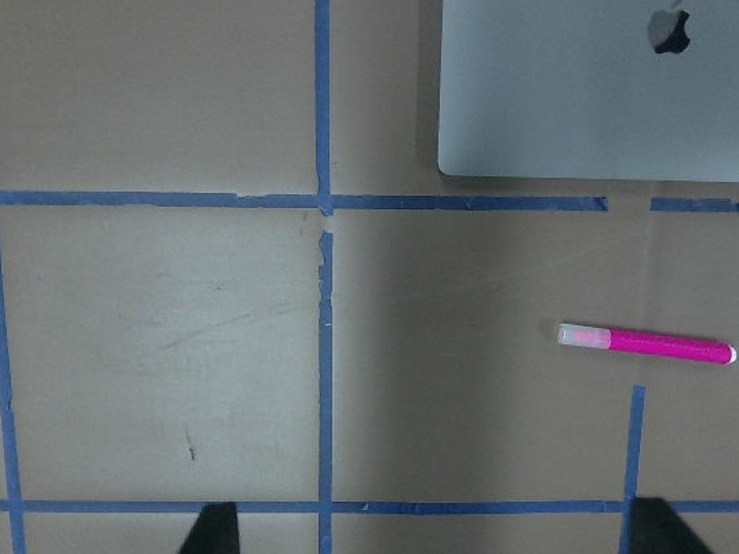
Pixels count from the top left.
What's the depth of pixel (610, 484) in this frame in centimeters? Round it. 50
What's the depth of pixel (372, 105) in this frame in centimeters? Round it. 45
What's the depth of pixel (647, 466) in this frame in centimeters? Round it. 50
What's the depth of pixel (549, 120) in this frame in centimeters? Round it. 44
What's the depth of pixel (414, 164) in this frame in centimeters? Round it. 46
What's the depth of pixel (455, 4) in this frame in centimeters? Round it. 43
